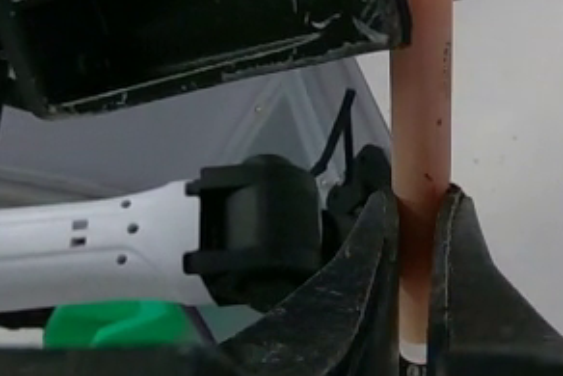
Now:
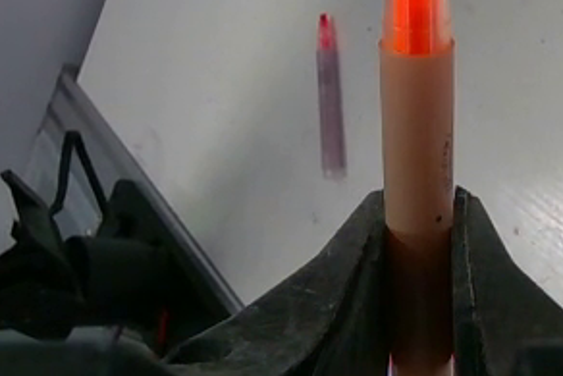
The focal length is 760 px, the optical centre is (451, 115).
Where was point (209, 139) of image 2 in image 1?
[481, 143]
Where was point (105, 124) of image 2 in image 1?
[360, 73]
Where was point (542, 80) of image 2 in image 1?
out of view
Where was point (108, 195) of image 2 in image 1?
[357, 158]
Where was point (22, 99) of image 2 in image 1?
hidden
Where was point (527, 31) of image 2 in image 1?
out of view
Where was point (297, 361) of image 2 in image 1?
on the gripper
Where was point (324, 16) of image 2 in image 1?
out of view
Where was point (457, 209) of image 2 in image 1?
on the gripper
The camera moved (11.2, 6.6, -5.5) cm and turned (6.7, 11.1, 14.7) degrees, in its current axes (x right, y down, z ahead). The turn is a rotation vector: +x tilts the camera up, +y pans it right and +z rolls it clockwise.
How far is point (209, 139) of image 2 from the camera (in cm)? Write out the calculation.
Match in image 1: (481, 143)
Lens distortion: small
Without the rotation = (481, 143) rotated by (-6.7, -11.1, -14.7) degrees = (352, 243)
Shift in x = 352 - 209 = 143 px
Pixels from centre = 352 - 451 = -99 px
Depth = (focal length × move right - pixels from centre × move ahead) / shift = (760 × 11.2 - (-99) × (-5.5)) / 143 = (8512 - 544.5) / 143 = 7967.5 / 143 = 55.7 cm
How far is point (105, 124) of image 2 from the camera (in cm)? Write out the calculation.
Match in image 1: (360, 73)
Lens distortion: small
Without the rotation = (360, 73) rotated by (-6.7, -11.1, -14.7) degrees = (210, 206)
Shift in x = 210 - 105 = 105 px
Pixels from centre = 210 - 451 = -241 px
Depth = (focal length × move right - pixels from centre × move ahead) / shift = (760 × 11.2 - (-241) × (-5.5)) / 105 = (8512 - 1325.5) / 105 = 7186.5 / 105 = 68.4 cm
